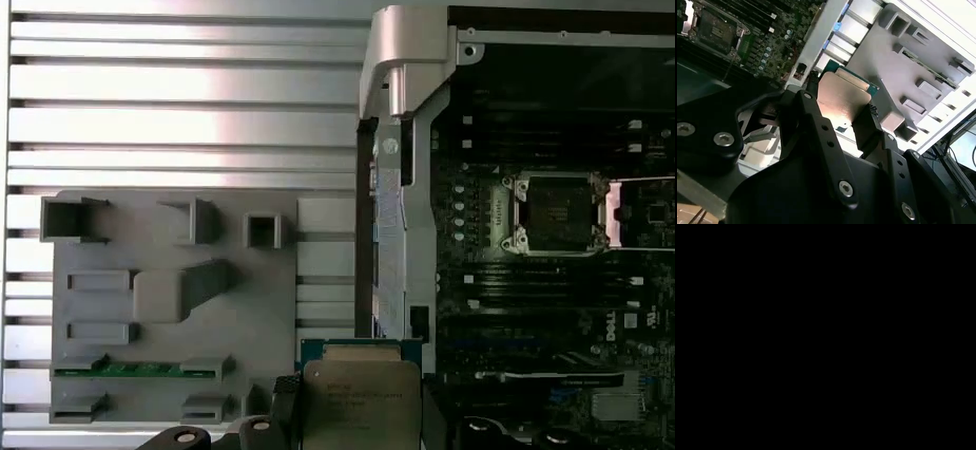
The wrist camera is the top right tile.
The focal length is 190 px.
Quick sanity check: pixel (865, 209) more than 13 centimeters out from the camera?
No
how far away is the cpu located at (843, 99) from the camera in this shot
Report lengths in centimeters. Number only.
14.5
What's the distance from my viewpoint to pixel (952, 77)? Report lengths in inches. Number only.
14.5
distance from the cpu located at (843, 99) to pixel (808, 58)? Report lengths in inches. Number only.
3.0
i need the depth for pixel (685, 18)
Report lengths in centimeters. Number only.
31.5
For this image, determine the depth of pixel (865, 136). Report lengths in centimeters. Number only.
13.4
